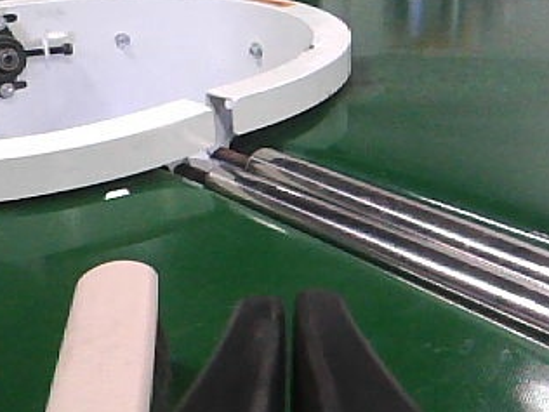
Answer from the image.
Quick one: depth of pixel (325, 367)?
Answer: Pixel (325, 367) is at a depth of 9.5 centimeters.
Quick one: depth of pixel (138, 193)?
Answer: Pixel (138, 193) is at a depth of 61.8 centimeters.
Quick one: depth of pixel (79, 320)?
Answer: Pixel (79, 320) is at a depth of 36.3 centimeters.
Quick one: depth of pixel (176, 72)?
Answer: Pixel (176, 72) is at a depth of 111.5 centimeters.
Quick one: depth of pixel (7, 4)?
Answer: Pixel (7, 4) is at a depth of 108.4 centimeters.
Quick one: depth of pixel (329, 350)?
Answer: Pixel (329, 350) is at a depth of 9.9 centimeters.
